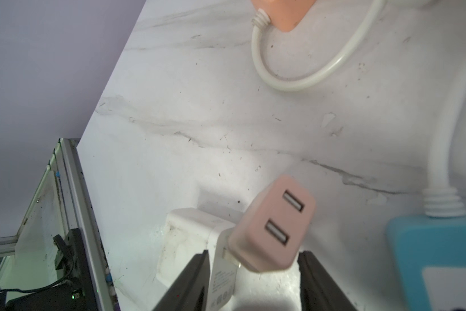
To line up with the white plug seen at (195,232), the gripper must shift left.
Weighing the pink two-port plug seen at (272,229) against the blue socket strip seen at (459,259), the one closer to the hand is the pink two-port plug.
To be level with the white plug seen at (195,232), the gripper must still advance four centimetres.
